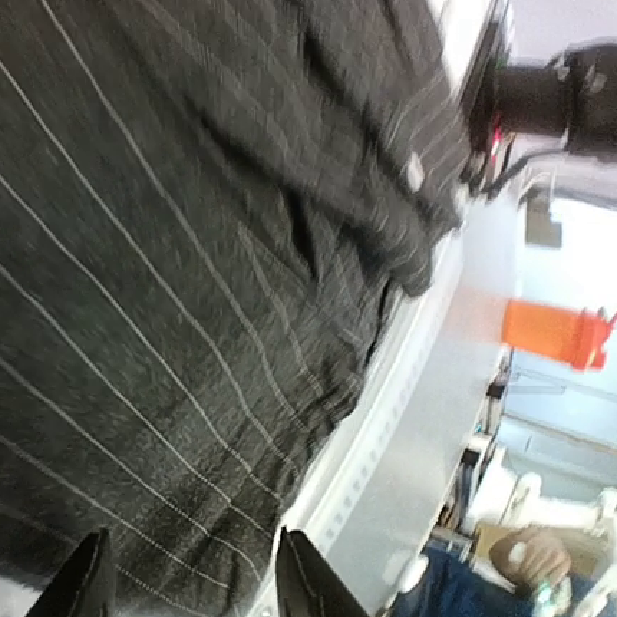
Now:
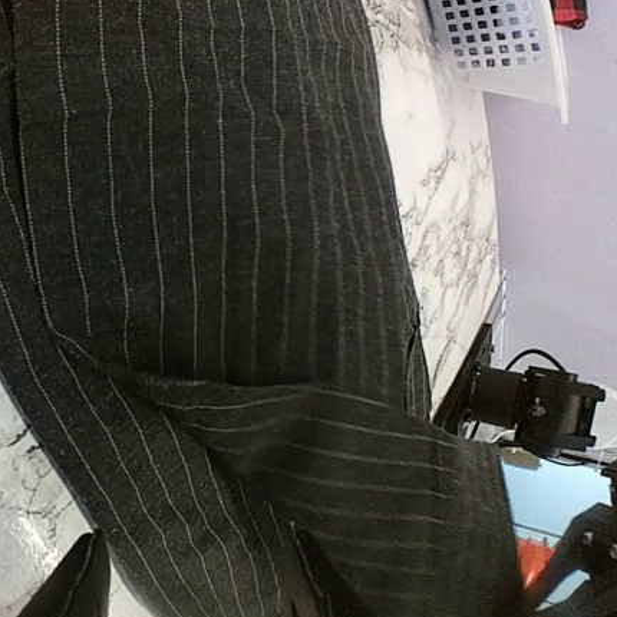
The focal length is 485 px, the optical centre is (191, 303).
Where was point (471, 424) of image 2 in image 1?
[505, 139]
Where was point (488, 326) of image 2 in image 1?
[495, 25]
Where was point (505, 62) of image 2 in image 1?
out of view
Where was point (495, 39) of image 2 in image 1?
out of view
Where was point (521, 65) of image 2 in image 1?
out of view
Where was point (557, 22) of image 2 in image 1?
out of view
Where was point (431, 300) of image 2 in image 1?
out of view
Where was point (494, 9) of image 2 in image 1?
out of view
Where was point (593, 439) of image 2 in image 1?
out of view
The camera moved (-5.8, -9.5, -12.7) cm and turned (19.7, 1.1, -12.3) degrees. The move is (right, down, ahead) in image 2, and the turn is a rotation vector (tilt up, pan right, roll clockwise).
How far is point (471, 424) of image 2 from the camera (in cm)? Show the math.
Match in image 1: (505, 139)
Lens distortion: too large to triangulate
Estimated depth: about 46.3 cm
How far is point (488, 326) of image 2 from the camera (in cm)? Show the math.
Match in image 1: (495, 25)
Lens distortion: too large to triangulate
Estimated depth: about 51.0 cm
